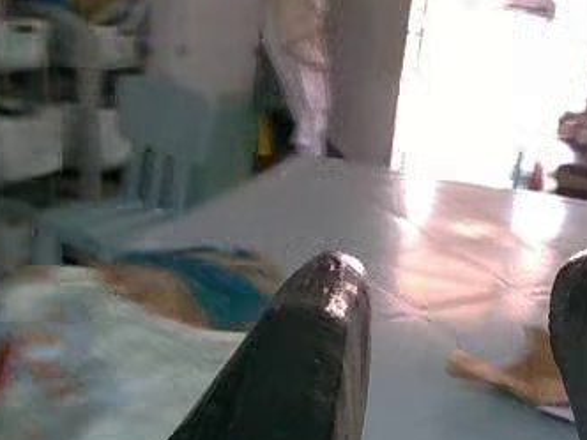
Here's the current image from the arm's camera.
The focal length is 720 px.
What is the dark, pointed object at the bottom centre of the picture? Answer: It is one of the gripper's fingers.
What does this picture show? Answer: A blurry indoor view from a robot's gripper shows a shiny pale table with a few items on it, a light blue chair behind it and a bright opening at the upper right.
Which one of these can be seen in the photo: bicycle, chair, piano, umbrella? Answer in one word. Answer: Chair
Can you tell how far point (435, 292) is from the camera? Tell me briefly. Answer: Point (435, 292) sits about 20.8 inches away.
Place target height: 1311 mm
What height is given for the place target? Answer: The place target height is 1311 mm.
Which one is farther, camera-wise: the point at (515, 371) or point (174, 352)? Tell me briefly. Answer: The point at (515, 371) is the farther one.
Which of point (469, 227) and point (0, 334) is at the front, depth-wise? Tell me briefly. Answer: Point (0, 334) is nearer the lens.
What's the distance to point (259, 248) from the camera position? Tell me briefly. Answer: 23.3 inches.
